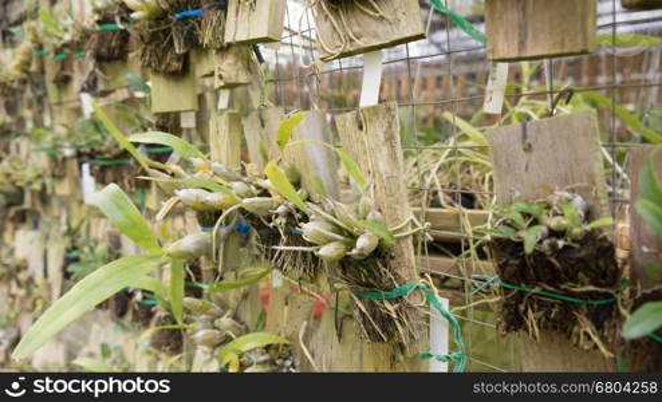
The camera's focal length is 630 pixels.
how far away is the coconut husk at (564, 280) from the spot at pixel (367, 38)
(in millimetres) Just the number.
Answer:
293
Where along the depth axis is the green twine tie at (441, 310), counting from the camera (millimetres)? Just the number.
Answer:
640
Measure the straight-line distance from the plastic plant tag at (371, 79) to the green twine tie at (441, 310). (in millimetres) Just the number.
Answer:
247
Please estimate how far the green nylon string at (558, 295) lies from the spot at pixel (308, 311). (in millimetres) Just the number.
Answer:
398
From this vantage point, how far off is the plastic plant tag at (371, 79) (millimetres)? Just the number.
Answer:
653
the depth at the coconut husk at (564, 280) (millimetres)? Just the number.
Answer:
522
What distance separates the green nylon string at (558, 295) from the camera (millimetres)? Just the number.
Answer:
527
